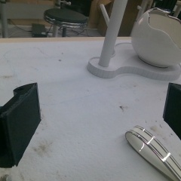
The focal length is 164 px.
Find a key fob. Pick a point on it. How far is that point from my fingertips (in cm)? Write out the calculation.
Where the fingertips would meet: pixel (101, 101), depth ≈ 11.4 cm
Key fob: pixel (154, 153), depth ≈ 16.5 cm
Ahead = object depth − fingertip depth = 16.5 − 11.4 = 5.1 cm
Right of the fingertips ≈ 5.8 cm
Down from the fingertips ≈ 5.6 cm
Total distance = √(ahead² + right² + down²) = √(5.1² + 5.8² + 5.6²) = 9.5 cm
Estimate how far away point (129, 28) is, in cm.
259.3
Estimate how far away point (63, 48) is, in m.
0.374
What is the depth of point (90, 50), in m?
0.397
